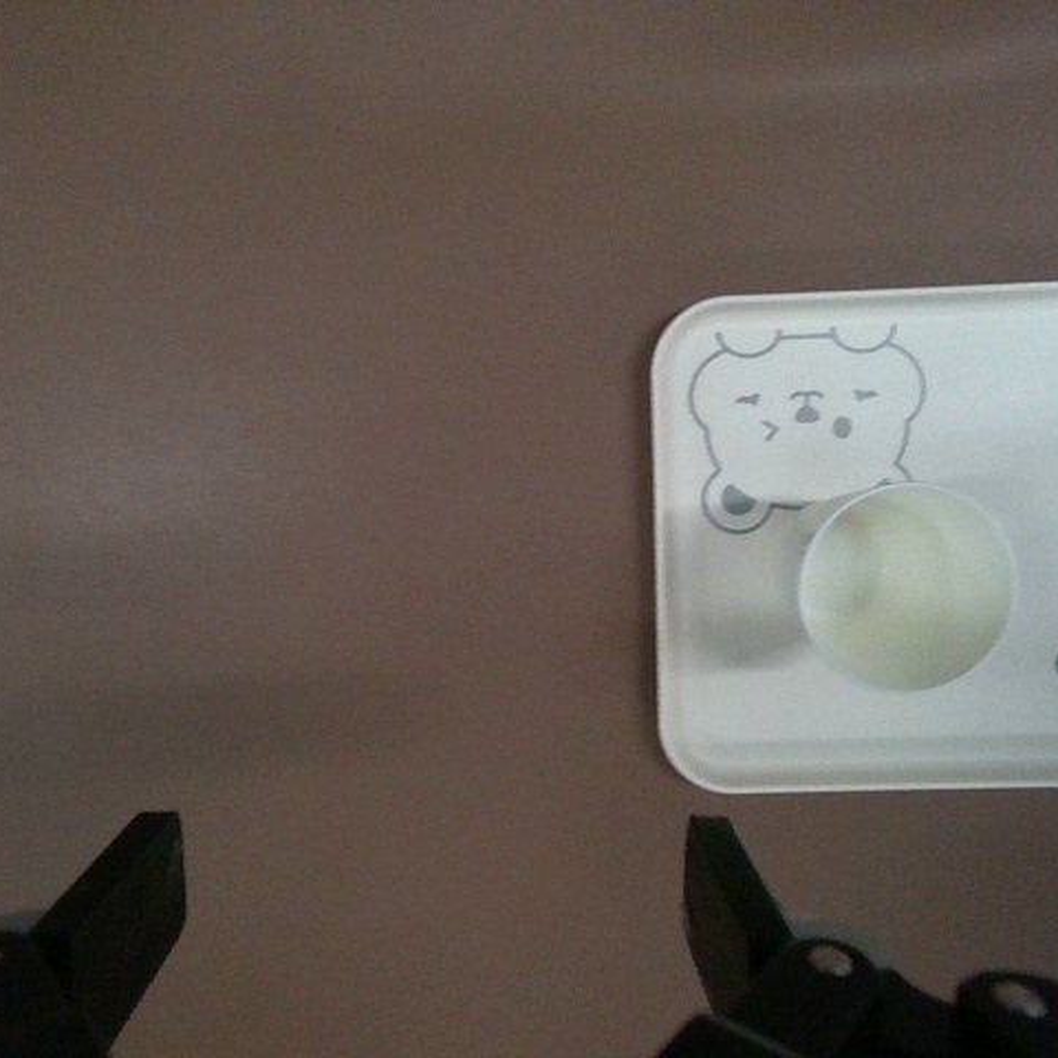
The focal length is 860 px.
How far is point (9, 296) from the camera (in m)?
0.40
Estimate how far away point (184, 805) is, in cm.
41.5
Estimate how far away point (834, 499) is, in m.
0.38
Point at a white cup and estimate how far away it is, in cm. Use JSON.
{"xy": [909, 563], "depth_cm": 38.2}
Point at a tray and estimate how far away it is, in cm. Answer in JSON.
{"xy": [1032, 397], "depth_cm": 37.3}
